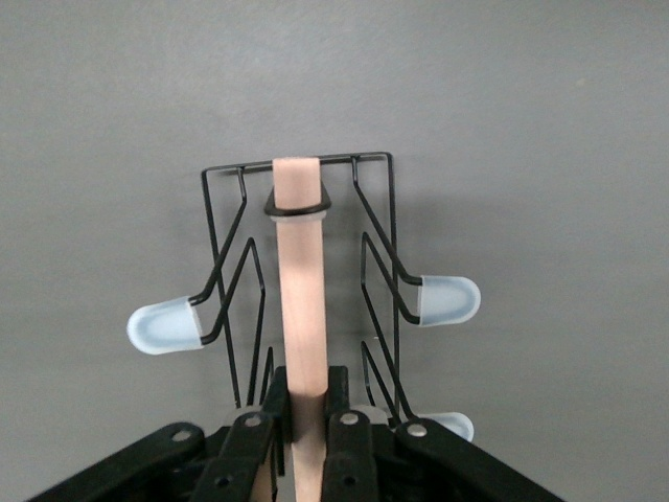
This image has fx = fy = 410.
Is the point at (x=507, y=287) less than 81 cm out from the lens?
Yes.
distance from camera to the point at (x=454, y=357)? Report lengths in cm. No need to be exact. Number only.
36
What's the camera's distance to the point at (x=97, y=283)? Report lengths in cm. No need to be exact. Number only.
32
